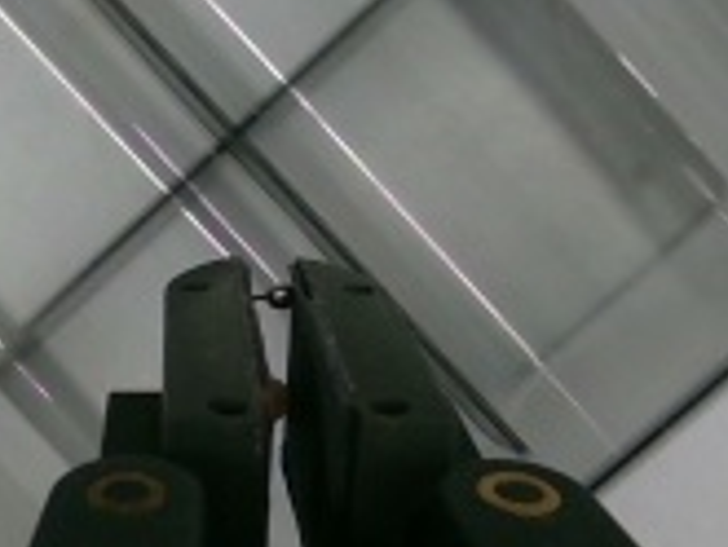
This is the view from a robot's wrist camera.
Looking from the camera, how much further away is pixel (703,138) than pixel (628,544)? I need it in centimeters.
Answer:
9.8 centimeters
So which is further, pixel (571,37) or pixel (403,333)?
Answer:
pixel (571,37)
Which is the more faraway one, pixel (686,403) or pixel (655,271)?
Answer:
pixel (655,271)
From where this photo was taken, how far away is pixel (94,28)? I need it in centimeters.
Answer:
14.9 centimeters
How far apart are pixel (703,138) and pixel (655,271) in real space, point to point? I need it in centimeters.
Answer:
2.2 centimeters
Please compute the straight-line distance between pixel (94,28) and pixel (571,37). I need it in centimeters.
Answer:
7.5 centimeters
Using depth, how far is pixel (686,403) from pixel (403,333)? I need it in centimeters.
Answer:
4.9 centimeters
